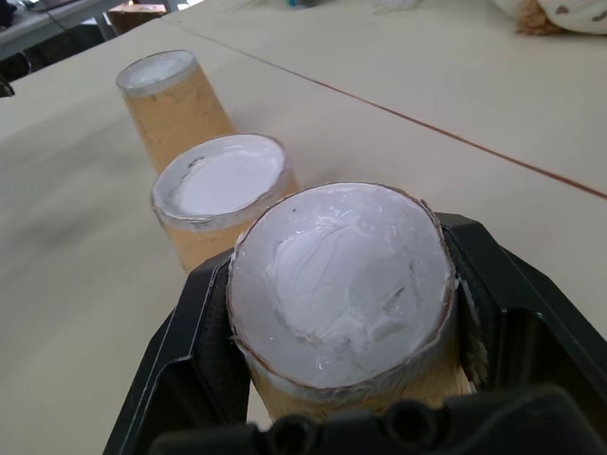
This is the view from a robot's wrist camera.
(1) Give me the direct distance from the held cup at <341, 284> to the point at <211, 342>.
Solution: Approx. 26 millimetres.
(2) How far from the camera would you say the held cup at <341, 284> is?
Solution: Approx. 72 millimetres.
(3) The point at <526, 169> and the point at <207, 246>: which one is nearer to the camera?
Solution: The point at <207, 246>.
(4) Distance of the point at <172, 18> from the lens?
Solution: Approx. 605 millimetres.
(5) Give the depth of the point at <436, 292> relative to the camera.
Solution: Approx. 65 millimetres.
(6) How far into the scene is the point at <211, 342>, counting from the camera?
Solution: Approx. 65 millimetres.
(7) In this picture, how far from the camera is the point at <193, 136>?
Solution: Approx. 239 millimetres.
